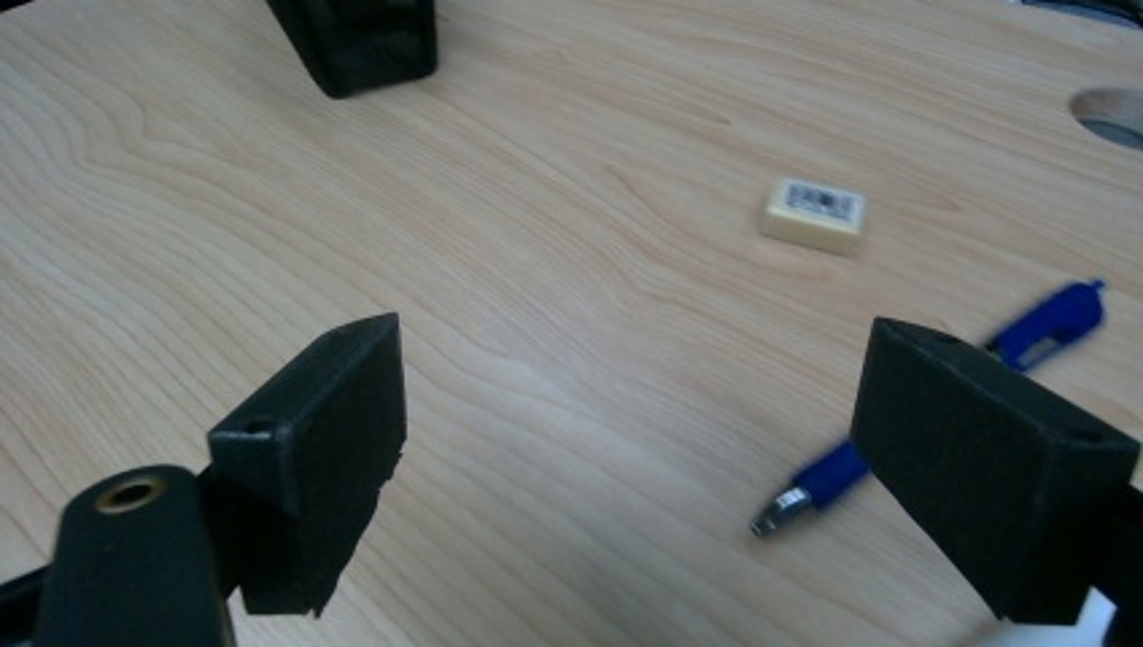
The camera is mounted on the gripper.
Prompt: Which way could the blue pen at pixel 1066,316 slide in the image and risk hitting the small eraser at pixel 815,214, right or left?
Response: left

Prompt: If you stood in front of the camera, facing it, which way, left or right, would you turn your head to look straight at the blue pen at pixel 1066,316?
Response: left

